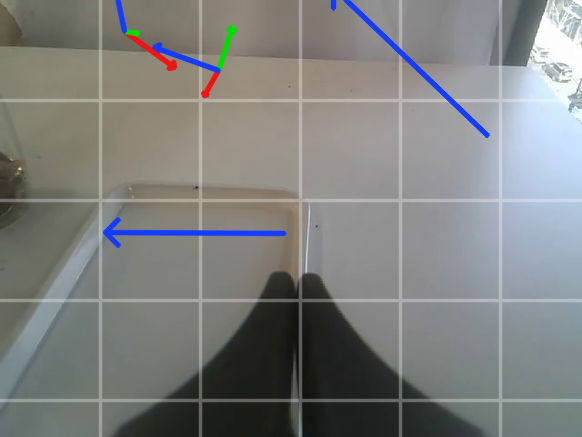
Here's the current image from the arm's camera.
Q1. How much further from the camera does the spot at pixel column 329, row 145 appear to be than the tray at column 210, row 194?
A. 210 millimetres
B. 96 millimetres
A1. B.

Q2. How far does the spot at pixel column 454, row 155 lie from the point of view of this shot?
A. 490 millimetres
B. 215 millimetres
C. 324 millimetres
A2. A.

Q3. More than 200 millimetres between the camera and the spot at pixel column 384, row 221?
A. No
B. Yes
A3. B.

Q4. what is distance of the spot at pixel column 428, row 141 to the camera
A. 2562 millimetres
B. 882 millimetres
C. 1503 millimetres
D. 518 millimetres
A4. D.

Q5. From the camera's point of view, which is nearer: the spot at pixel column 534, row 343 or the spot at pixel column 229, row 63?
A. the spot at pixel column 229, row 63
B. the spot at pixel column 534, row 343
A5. B.

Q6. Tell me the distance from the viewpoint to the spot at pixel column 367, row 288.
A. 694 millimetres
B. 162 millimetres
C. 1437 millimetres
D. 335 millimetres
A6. D.

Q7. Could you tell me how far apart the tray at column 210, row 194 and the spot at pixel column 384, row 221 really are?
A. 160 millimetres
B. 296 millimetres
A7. A.

